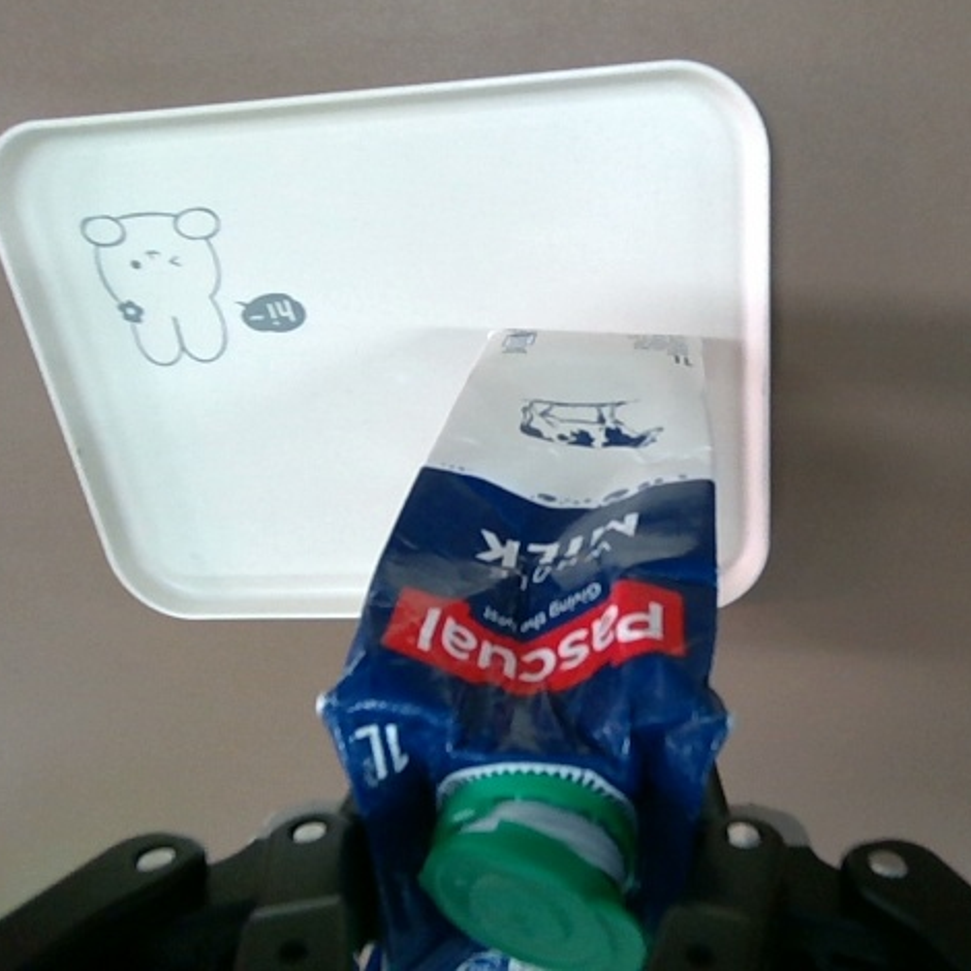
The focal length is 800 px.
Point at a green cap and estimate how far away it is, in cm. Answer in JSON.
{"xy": [503, 879], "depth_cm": 10.2}
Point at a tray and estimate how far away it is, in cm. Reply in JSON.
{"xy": [263, 290], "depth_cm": 33.0}
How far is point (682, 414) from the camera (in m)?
0.198
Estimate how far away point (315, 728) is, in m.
0.417
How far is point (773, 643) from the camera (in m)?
0.371
